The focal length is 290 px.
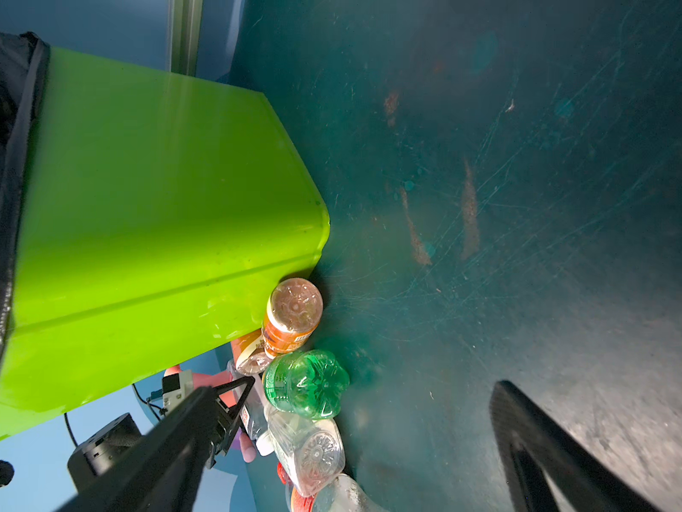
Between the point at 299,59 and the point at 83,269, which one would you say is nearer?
the point at 83,269

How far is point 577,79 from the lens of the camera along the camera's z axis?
125mm

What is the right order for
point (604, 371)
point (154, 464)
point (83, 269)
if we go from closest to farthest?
point (154, 464), point (604, 371), point (83, 269)

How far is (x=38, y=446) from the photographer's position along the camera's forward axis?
2.167 feet

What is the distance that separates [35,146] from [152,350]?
0.587ft

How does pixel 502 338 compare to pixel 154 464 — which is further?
pixel 502 338

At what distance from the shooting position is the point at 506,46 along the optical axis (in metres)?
0.144

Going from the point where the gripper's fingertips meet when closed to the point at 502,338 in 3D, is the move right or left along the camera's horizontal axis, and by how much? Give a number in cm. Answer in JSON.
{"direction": "right", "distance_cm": 9.9}

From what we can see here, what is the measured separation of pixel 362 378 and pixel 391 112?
0.769 ft

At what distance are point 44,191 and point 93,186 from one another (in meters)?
0.023

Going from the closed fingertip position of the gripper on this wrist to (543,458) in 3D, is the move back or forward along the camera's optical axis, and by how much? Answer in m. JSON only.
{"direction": "back", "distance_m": 0.026}

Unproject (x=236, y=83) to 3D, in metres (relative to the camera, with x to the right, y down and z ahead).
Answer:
(-0.160, -0.248, 0.426)

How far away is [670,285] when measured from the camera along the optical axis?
0.118m

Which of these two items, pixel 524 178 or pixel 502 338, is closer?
pixel 524 178

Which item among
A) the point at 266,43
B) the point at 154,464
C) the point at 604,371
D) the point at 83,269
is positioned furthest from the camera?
the point at 266,43

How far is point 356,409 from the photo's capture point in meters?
0.319

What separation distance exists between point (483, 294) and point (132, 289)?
9.15 inches

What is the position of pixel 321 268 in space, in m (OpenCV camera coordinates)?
(-0.022, 0.011, 0.326)

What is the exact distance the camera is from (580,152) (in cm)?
13.0

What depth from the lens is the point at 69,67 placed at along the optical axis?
0.768 ft

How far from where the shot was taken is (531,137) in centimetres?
14.4

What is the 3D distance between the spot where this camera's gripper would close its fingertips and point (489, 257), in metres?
0.125

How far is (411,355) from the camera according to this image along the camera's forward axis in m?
0.240

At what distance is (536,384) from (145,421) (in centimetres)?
89.6

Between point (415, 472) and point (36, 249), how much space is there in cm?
31.1

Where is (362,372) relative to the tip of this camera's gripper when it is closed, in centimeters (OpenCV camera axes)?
(2.3, 6.5, 20.1)

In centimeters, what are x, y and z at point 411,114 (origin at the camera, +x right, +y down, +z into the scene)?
(5.0, -9.4, 19.7)
